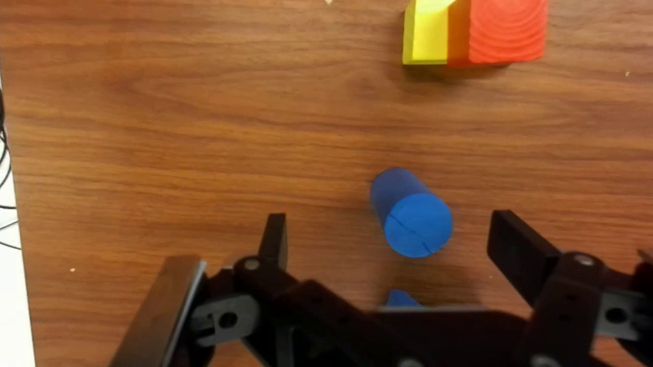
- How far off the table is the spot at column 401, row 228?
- 6.2 centimetres.
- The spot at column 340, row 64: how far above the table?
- 0.0 centimetres.
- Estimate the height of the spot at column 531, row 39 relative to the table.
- 6.1 centimetres.
